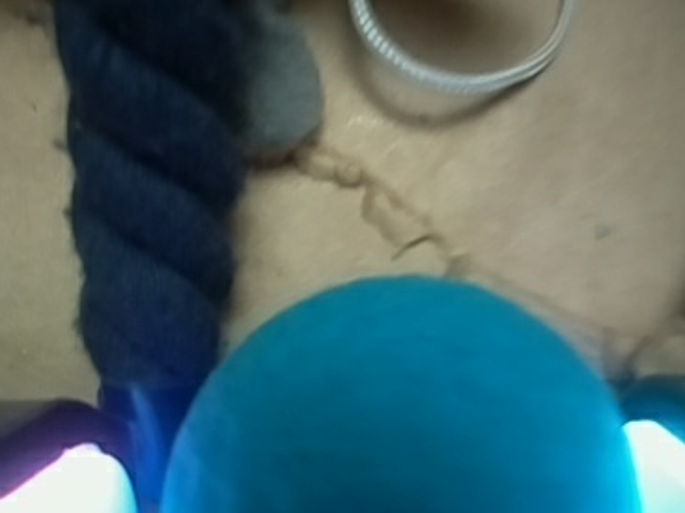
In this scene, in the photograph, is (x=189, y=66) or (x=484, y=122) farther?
(x=484, y=122)

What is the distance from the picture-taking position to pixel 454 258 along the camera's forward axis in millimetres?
74

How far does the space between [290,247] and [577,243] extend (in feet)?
0.114

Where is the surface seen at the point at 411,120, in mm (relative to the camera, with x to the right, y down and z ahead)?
(9, -17, 76)

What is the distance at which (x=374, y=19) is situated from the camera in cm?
7.8

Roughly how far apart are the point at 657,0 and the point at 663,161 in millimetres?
23

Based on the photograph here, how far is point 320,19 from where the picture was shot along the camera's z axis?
0.255 feet

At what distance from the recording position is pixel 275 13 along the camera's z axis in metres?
0.072

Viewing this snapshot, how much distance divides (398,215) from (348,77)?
0.062 ft

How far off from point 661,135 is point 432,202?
3.1 cm

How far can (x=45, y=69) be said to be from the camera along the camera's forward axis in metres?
0.075

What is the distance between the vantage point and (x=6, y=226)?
71mm

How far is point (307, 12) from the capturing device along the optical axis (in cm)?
7.8

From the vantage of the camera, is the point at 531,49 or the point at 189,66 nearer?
the point at 189,66

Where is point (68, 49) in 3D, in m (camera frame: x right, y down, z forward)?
(-0.023, -0.017, 0.050)

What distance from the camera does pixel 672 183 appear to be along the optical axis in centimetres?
7.6

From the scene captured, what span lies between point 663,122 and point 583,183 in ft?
0.046

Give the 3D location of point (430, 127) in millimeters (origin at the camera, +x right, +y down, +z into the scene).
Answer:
(11, -16, 76)

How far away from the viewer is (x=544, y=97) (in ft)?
0.254

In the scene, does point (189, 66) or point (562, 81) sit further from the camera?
point (562, 81)
